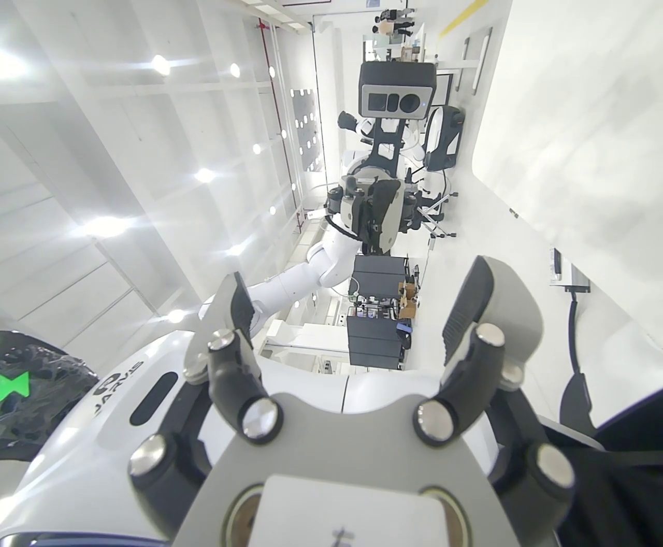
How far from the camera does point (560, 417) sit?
2.041ft

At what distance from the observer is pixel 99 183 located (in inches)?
134.16

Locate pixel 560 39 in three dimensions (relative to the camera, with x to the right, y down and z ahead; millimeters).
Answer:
(265, -276, 292)

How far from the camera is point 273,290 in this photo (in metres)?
0.561

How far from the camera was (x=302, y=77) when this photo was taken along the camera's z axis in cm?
597.6

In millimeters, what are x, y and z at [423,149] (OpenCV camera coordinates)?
(862, -1266, 2735)

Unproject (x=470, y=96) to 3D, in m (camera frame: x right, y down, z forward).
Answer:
(1.165, -1.557, 2.255)

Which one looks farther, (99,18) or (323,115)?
(323,115)

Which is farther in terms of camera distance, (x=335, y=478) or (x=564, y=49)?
(x=564, y=49)

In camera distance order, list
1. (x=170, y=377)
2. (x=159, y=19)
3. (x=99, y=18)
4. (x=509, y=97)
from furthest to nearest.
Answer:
(x=159, y=19) > (x=99, y=18) > (x=509, y=97) > (x=170, y=377)

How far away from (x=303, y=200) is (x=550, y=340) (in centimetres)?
722.2

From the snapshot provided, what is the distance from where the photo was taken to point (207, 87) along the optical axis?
178.99 inches

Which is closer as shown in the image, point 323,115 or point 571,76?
point 571,76

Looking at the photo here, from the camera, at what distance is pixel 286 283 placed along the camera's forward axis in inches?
22.08

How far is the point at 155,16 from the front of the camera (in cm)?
367.7

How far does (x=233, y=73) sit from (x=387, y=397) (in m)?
6.809

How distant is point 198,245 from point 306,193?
3.665 m

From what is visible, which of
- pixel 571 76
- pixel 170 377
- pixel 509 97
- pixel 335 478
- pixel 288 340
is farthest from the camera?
pixel 288 340

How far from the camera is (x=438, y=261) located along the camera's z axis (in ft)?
10.166

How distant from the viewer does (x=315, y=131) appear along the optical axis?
651.8cm

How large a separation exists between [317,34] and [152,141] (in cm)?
436.4

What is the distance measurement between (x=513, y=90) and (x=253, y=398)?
0.551 metres

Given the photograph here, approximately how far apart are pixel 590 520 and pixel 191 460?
2.254ft
